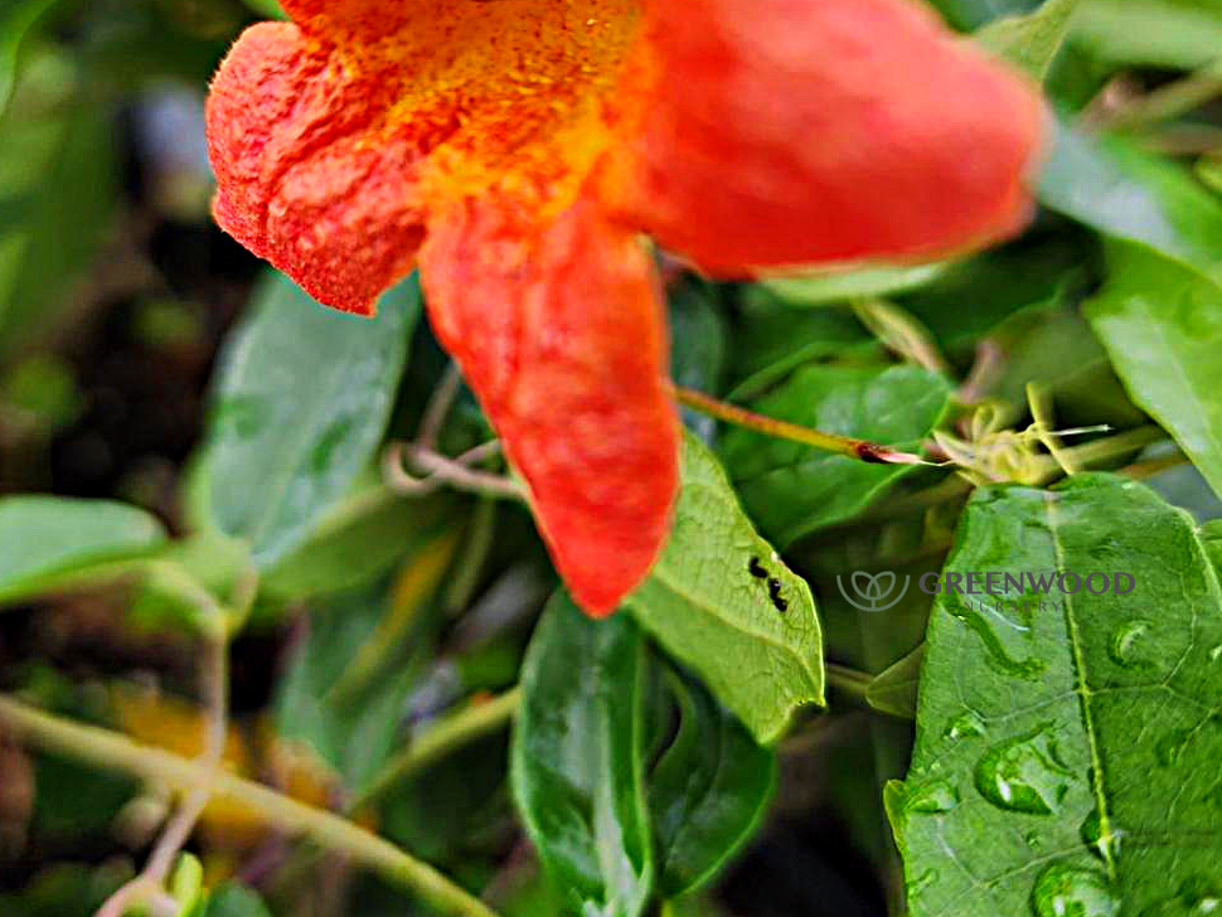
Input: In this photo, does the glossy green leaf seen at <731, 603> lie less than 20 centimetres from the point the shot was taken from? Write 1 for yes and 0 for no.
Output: 1
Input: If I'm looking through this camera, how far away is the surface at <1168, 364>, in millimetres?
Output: 123 millimetres, roughly.
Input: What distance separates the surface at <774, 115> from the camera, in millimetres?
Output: The depth is 86 millimetres.
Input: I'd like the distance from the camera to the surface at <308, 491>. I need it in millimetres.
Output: 141 millimetres from the camera.
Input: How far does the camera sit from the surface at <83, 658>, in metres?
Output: I'd estimate 0.209 metres.
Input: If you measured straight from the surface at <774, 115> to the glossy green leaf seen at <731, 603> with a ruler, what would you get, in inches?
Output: My estimate is 1.6 inches.
